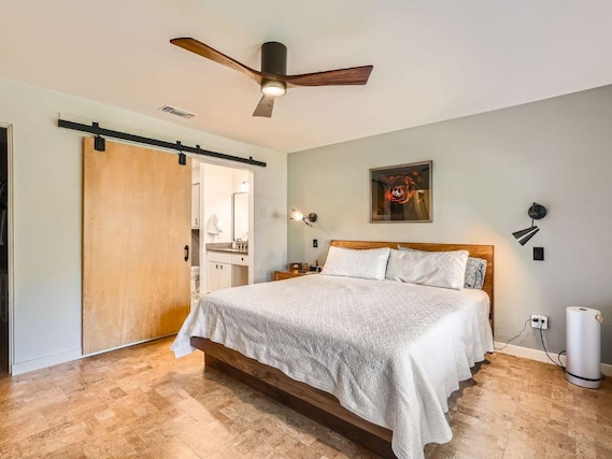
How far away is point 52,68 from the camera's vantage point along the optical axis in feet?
8.04

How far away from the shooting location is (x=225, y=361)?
2.57 metres

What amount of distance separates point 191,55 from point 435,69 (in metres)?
1.75

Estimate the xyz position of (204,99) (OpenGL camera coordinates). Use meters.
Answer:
(-0.92, 1.19, -2.97)

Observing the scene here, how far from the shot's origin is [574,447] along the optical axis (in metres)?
1.77

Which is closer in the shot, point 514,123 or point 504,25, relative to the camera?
point 504,25

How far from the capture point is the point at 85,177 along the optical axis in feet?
9.99

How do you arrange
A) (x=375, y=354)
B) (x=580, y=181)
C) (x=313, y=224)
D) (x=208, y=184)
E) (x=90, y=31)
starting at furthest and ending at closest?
(x=208, y=184)
(x=313, y=224)
(x=580, y=181)
(x=90, y=31)
(x=375, y=354)

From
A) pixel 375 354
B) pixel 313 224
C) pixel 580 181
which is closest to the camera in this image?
pixel 375 354

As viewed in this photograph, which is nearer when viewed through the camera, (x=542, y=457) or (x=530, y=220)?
(x=542, y=457)

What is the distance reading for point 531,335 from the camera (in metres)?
2.97

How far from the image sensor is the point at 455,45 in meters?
2.08

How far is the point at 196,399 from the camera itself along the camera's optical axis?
2.31 metres

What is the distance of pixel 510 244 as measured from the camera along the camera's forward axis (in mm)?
3095

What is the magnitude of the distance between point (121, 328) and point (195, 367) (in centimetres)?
101

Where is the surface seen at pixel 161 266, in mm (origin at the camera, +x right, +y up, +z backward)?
(-1601, -407, -3615)

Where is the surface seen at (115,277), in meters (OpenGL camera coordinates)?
(-1.90, -0.48, -3.26)

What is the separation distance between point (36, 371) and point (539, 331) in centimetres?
445

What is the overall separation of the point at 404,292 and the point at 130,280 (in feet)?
8.96

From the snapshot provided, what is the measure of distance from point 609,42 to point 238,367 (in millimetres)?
3338

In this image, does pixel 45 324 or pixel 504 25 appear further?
pixel 45 324

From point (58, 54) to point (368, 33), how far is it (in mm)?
2110

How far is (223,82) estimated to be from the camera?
8.56 ft
